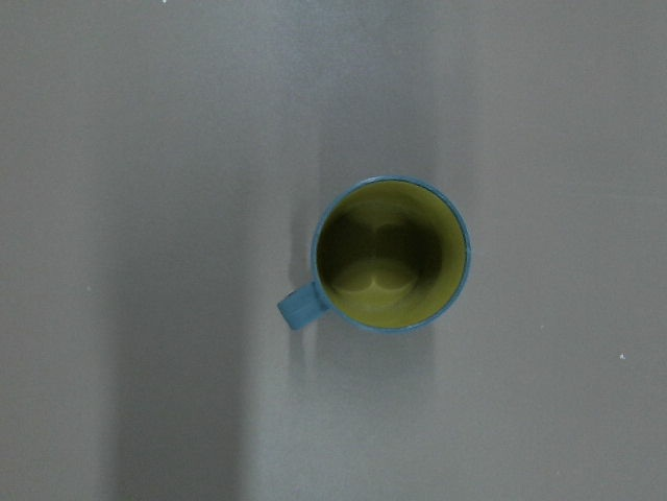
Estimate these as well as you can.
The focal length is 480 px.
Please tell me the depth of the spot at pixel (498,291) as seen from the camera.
Roughly 0.348 meters.
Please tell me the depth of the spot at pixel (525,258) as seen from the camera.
Roughly 0.349 meters.
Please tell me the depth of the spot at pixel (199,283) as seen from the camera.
Roughly 0.343 meters.
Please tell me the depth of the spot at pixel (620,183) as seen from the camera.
Roughly 0.352 meters.
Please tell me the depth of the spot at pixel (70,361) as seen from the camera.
Roughly 0.339 meters.
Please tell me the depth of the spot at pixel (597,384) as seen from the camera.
Roughly 0.348 meters.
